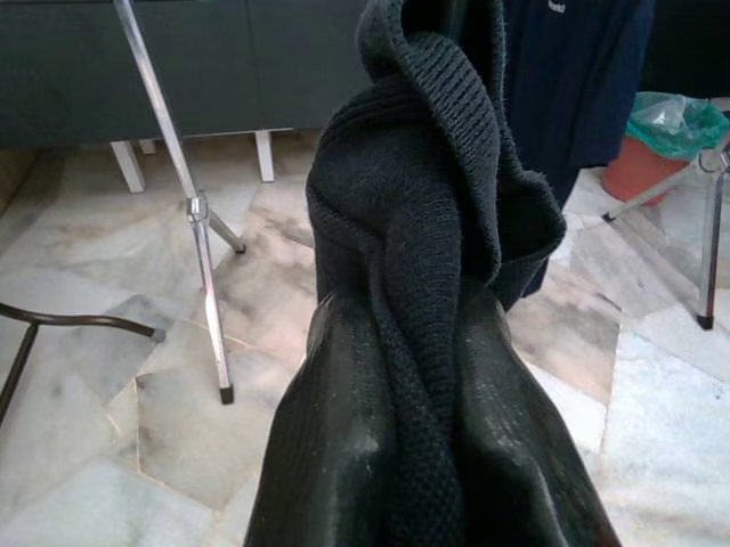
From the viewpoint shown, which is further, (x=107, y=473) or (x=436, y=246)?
(x=107, y=473)

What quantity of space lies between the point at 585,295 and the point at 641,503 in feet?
1.549

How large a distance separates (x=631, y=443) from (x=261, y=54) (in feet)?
3.766

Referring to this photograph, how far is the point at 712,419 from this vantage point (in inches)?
35.19

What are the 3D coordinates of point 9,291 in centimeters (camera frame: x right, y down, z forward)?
(-84.2, 5.0, 106.4)

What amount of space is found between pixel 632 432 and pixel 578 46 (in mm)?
693

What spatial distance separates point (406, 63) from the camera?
0.227 ft

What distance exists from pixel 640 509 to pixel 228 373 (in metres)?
0.763

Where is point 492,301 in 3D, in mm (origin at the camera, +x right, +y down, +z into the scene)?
(19, 5, 74)

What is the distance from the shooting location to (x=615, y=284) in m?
1.143

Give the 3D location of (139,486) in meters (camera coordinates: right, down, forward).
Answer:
(-0.386, 0.362, 0.761)

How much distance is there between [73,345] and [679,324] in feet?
4.387

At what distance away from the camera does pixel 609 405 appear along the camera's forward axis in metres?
0.905

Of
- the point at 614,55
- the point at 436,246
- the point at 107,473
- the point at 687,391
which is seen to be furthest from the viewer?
the point at 687,391

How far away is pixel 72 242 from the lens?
3.929 ft

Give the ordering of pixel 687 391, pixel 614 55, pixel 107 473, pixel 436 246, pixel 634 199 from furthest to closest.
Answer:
pixel 634 199
pixel 687 391
pixel 107 473
pixel 614 55
pixel 436 246

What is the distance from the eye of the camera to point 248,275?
3.684 ft

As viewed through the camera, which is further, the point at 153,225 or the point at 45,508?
the point at 153,225

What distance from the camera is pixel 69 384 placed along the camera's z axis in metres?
0.887

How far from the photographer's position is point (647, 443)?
855mm

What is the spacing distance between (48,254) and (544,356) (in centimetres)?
122.3

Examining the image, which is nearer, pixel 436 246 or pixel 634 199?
pixel 436 246

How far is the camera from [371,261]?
0.080 meters
